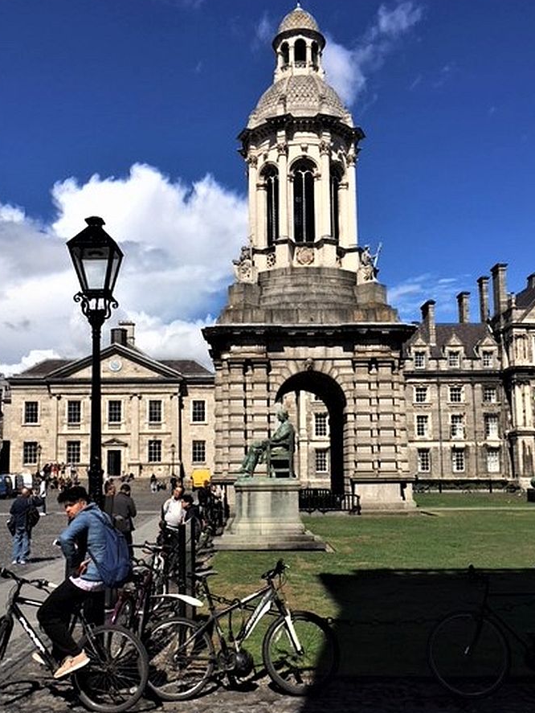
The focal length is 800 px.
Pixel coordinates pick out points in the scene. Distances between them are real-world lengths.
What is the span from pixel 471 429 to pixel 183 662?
60868 mm

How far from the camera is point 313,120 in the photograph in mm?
33950

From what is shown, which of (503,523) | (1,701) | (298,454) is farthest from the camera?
(298,454)

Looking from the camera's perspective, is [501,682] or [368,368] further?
[368,368]

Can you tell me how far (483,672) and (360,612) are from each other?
351 centimetres

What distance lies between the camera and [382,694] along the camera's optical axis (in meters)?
7.54

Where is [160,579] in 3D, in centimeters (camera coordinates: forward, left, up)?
(1008, 134, -279)

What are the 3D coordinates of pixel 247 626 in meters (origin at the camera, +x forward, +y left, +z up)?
(7.78, 0.19, -2.60)

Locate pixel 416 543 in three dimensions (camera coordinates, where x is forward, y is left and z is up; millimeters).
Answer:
(20092, -3710, -4658)

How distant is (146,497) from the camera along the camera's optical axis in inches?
2104

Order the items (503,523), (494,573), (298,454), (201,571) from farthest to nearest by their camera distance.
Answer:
(298,454)
(503,523)
(494,573)
(201,571)

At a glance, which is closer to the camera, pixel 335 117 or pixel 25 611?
pixel 25 611

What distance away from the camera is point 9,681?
26.4ft

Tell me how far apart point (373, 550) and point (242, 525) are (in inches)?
130

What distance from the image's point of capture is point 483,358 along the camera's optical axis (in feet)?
221

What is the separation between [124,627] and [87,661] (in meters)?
0.69

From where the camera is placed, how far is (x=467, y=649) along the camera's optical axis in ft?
25.4

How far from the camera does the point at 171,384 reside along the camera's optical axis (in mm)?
70163

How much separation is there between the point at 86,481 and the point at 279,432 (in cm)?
4650

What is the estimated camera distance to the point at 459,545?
19924 millimetres

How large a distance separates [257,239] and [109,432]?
3931 cm

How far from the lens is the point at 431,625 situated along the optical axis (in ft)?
34.0

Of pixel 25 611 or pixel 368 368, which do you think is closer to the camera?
pixel 25 611
